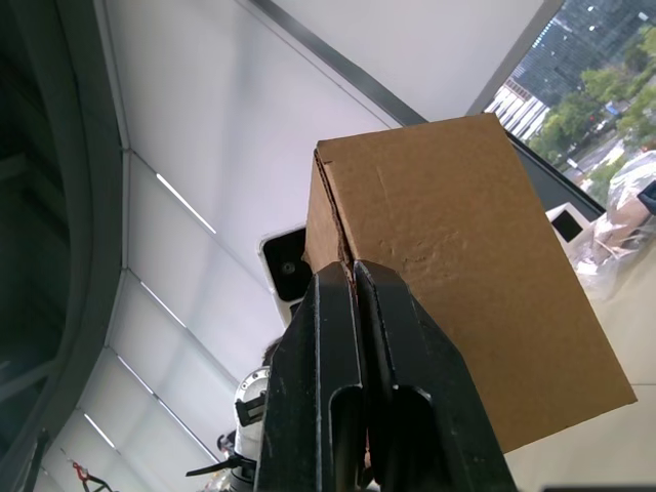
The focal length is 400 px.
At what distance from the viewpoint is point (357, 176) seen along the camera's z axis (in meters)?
0.12

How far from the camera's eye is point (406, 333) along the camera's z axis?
6.8 cm

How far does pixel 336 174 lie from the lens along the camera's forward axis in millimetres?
116

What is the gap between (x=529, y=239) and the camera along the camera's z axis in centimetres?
11.8

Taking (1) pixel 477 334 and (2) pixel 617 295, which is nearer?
(1) pixel 477 334

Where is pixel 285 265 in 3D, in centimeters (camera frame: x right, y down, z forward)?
(-2.5, 1.2, 22.8)

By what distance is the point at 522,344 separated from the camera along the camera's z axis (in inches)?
4.24

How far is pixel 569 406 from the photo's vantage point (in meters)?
0.10

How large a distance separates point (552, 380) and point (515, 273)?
0.098ft

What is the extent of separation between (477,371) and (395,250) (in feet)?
0.13

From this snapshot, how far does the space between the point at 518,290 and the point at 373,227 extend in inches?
1.74

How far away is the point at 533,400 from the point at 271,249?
0.504 feet

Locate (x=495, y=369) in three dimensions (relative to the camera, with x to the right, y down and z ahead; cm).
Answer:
(4.4, 3.3, 10.5)

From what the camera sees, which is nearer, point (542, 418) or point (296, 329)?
point (296, 329)

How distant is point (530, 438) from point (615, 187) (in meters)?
0.59

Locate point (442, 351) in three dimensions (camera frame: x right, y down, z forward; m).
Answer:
(0.018, 0.017, 0.065)

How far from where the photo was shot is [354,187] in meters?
0.12

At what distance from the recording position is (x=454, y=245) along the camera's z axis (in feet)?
0.37

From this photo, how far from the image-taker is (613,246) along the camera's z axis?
0.49 m

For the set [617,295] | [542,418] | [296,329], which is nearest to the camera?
[296,329]

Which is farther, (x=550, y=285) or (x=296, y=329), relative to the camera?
(x=550, y=285)

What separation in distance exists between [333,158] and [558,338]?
8.0cm

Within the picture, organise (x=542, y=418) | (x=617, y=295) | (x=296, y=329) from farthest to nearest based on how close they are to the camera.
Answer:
(x=617, y=295) → (x=542, y=418) → (x=296, y=329)
